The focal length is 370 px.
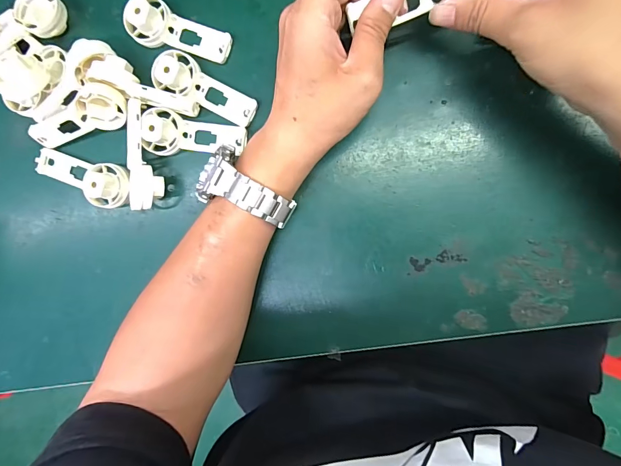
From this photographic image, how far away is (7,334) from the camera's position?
360mm

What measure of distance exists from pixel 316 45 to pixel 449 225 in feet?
0.567

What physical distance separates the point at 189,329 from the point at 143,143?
0.525ft

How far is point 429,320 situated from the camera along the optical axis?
1.007 ft

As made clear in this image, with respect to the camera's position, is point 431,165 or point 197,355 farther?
point 431,165

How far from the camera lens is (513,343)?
0.432m

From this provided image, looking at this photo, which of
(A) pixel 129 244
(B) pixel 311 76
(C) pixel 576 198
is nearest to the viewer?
(B) pixel 311 76

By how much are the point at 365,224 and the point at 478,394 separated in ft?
0.688

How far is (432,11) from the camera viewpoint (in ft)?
0.796

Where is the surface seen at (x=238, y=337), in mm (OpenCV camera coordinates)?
(-58, 83, 298)

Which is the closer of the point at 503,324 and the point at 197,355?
the point at 197,355

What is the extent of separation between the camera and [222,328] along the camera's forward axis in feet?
0.902

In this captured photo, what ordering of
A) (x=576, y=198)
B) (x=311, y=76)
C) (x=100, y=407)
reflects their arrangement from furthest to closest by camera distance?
(x=576, y=198)
(x=100, y=407)
(x=311, y=76)

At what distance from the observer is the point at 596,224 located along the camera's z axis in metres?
0.284

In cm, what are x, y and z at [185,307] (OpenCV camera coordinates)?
(-8.9, 5.2, 26.0)

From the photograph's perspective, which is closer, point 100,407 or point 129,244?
point 100,407

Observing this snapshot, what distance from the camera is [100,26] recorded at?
0.318m

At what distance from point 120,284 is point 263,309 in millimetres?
141

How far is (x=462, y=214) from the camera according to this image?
0.973 feet

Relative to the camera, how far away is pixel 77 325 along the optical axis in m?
0.351

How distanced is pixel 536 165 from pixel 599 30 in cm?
11.3

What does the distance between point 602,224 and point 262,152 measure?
0.852 feet

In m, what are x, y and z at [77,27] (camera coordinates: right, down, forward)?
(-0.216, -0.191, 0.321)
